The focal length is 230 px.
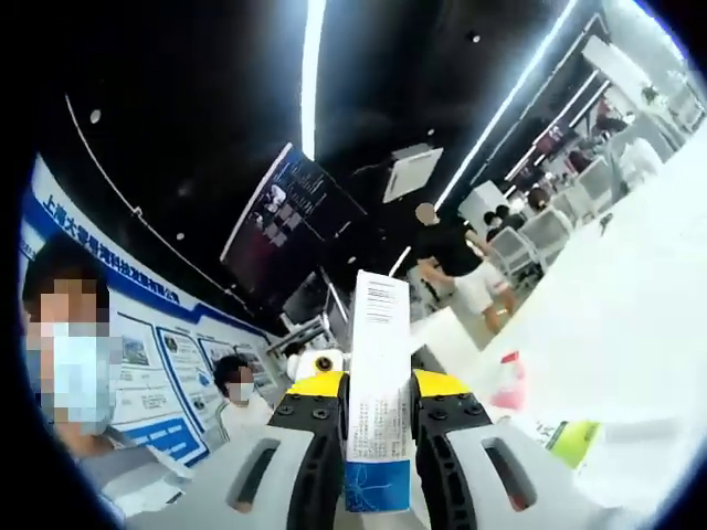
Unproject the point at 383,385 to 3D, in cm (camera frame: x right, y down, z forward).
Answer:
(0.2, 5.7, 10.4)

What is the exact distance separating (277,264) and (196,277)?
96.71 inches

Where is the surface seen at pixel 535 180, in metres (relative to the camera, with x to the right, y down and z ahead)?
(2.295, -1.303, 2.709)

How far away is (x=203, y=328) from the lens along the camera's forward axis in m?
1.985

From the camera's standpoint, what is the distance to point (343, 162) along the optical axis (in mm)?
2605

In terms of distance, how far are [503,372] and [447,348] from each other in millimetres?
1666

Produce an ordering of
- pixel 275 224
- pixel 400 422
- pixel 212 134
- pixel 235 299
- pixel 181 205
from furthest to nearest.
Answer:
1. pixel 235 299
2. pixel 181 205
3. pixel 212 134
4. pixel 275 224
5. pixel 400 422

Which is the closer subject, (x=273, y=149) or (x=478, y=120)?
(x=273, y=149)

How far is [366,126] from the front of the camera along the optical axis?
2256 mm

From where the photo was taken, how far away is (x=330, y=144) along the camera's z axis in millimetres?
2240

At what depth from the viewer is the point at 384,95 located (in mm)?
1963

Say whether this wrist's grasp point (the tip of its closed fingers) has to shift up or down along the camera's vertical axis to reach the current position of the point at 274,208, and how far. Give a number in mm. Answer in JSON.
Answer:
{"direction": "up", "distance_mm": 262}

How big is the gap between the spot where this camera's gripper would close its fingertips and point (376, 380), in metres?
0.026

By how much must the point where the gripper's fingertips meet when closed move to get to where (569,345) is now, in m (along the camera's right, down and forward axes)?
(0.294, 0.067, 0.141)

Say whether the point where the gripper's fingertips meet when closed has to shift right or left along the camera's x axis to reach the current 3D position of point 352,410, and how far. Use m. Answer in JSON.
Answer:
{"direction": "left", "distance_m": 0.023}

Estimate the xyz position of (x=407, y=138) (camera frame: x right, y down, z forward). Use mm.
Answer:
(375, -1736, 2759)

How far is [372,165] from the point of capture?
290.3 cm

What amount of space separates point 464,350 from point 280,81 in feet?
8.847

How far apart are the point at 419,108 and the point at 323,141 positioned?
1252mm

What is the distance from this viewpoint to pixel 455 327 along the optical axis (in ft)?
6.345

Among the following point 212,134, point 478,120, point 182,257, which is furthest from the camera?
point 478,120

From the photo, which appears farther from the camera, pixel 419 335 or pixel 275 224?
pixel 419 335

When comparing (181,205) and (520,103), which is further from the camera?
(520,103)

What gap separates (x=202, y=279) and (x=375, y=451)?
131.54 inches

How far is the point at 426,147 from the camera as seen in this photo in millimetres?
3058

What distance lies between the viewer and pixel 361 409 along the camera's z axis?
9.4 centimetres

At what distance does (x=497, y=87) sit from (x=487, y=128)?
896 mm
